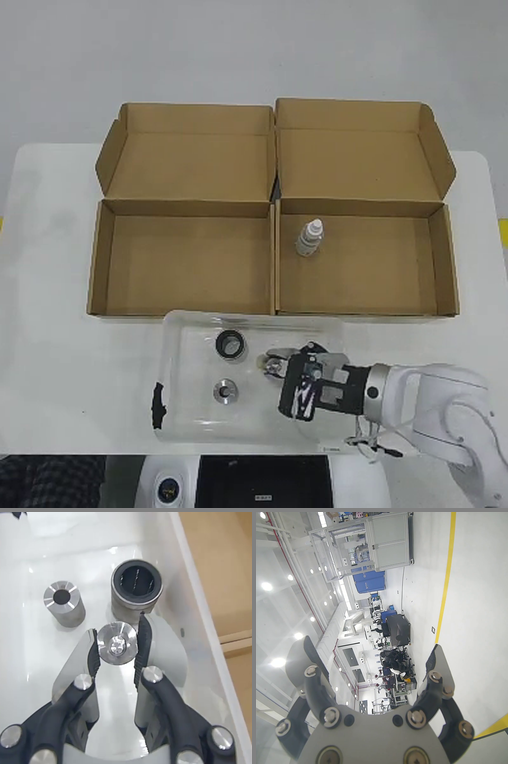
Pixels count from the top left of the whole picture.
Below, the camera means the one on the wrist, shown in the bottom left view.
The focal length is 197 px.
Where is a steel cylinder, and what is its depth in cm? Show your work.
Location: (65, 606)
Edge pixels: (52, 614), (79, 592)
Size in the image = sqrt((79 - 52)^2 + (614 - 592)^2) = 35 px
Real size ≈ 3.5 cm
Depth = focal length * real size / size in the image = 197 * 3.5 / 35 = 19.7 cm
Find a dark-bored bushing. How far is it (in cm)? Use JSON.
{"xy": [135, 586], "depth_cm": 21.6}
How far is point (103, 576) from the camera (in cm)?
26.9
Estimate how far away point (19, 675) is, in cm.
22.9
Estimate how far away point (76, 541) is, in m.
0.257
